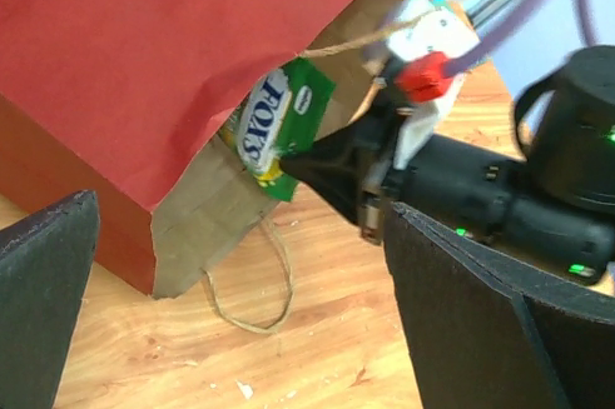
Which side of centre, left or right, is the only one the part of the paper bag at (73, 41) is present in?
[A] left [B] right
[A] left

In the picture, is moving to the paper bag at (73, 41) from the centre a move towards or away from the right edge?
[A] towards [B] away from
[B] away from

